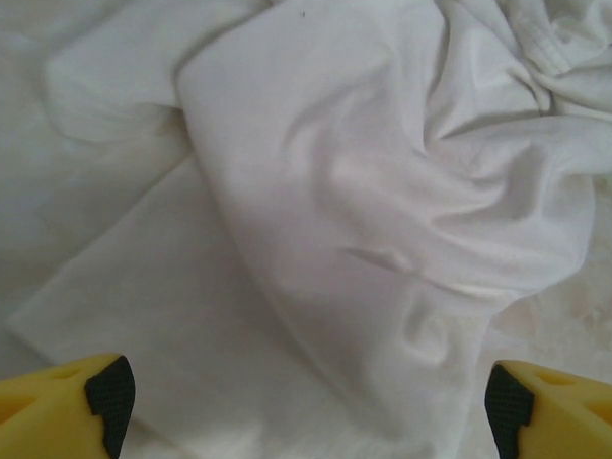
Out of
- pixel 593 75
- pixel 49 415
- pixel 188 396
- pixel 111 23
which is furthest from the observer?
pixel 593 75

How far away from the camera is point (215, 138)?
0.528 ft

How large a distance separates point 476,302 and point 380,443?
0.08 m

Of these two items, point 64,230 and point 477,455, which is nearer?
point 64,230

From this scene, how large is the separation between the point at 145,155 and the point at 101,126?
0.064 ft

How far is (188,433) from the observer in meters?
0.13

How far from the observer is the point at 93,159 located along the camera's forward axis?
0.482 feet

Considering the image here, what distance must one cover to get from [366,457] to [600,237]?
0.618 feet

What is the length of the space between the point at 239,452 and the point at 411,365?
0.08 metres

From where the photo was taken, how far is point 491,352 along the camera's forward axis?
18.1cm

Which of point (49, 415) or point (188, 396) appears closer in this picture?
point (49, 415)

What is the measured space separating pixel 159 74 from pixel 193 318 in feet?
0.33

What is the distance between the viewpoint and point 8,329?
0.12m

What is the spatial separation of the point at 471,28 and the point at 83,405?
214mm

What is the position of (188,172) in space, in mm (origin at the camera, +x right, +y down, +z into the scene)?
(-46, -22, 158)

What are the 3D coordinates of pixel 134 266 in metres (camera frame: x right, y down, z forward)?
(-0.061, 0.013, 0.141)

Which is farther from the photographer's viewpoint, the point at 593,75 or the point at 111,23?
the point at 593,75

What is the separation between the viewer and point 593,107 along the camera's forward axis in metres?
0.20

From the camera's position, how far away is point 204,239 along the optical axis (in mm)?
152

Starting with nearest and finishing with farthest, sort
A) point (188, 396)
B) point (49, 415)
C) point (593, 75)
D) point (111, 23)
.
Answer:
1. point (49, 415)
2. point (188, 396)
3. point (111, 23)
4. point (593, 75)

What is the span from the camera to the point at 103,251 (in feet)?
0.46

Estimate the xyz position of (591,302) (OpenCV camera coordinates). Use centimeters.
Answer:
(15.3, 3.9, 21.1)

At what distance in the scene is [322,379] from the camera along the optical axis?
15.1cm
